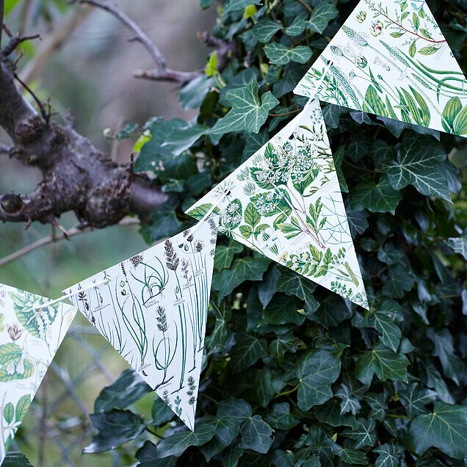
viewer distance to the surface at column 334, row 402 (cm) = 67
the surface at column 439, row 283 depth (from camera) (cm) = 79
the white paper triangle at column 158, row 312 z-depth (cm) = 61
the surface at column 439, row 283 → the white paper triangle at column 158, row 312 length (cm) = 31
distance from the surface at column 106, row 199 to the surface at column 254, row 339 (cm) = 22
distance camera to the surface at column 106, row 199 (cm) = 81
